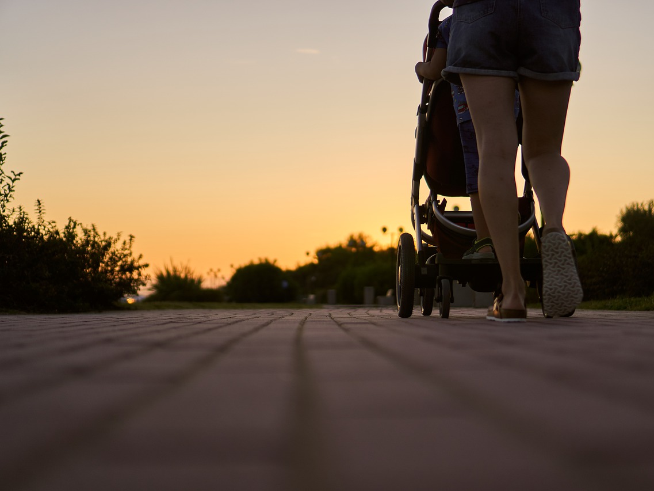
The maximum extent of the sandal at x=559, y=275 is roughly 0.24 meters.
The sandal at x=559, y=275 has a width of 0.10 meters.
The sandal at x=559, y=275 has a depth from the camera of 2.43 meters.
